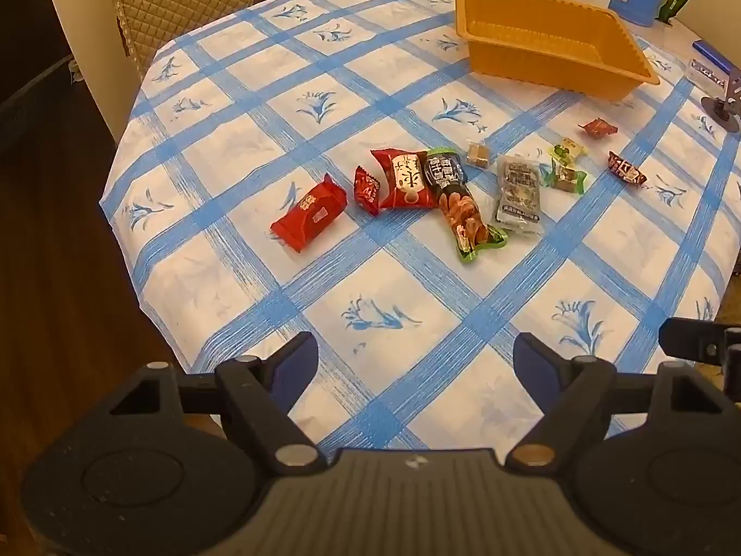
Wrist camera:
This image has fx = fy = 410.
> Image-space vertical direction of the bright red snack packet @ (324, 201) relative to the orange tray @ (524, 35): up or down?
Down.
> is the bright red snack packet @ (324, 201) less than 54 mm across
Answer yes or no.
Yes.
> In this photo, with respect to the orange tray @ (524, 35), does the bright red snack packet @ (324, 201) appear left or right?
Left.
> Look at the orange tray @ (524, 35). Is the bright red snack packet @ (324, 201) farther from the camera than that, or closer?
Closer.
